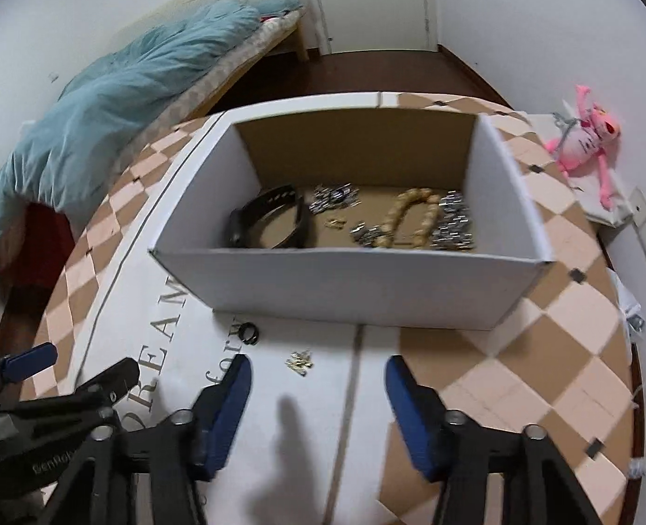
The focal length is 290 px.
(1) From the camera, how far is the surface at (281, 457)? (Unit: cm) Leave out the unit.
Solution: 12.3
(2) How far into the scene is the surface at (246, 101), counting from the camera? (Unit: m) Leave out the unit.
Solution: 1.498
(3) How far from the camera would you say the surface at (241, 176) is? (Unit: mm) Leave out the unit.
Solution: 204
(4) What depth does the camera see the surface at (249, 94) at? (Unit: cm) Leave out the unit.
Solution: 156.5
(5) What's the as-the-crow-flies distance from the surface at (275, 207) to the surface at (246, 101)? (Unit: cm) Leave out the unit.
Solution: 164.0
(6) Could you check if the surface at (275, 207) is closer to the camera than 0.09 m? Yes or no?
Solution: No
